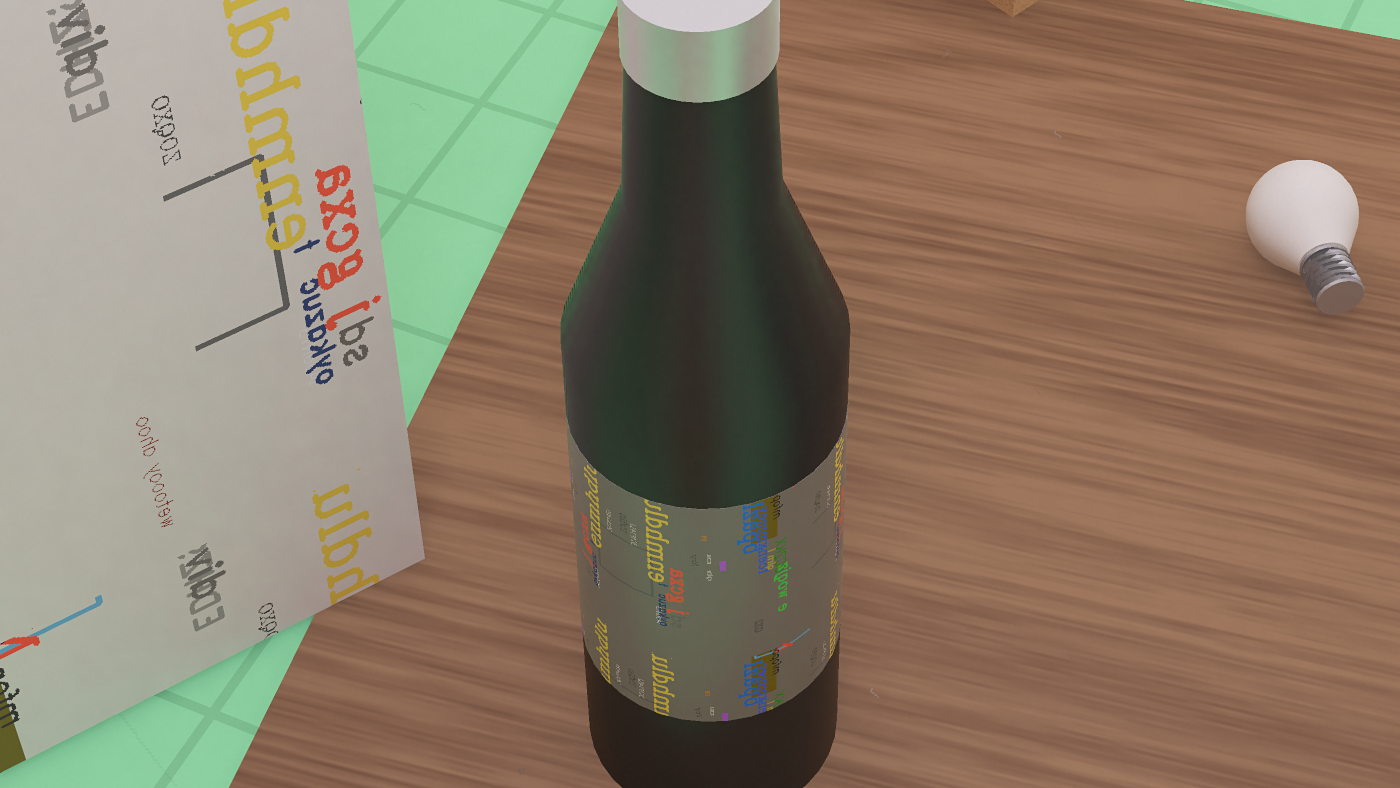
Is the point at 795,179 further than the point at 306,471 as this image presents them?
Yes

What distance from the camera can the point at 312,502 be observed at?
27.27 inches

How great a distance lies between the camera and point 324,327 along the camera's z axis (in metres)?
0.66

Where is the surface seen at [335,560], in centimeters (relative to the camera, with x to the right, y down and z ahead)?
(-9.0, 4.1, 71.2)

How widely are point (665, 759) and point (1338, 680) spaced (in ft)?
0.55

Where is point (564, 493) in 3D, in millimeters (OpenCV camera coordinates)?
(-35, 26, 747)

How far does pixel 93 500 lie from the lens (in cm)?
64.8

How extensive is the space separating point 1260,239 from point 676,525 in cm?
25.2

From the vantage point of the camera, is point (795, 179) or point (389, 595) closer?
point (389, 595)

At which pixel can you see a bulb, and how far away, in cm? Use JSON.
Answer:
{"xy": [1308, 229], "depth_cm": 77.4}

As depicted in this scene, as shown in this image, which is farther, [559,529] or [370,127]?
[370,127]

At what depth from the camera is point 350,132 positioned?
62.0 centimetres

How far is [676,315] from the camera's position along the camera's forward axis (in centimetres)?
56.5

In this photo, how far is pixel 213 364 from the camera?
2.107 ft

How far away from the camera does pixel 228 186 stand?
610 mm

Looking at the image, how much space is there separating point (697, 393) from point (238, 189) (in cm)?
11.4

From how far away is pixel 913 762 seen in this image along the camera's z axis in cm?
69.0

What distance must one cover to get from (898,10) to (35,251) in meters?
0.35
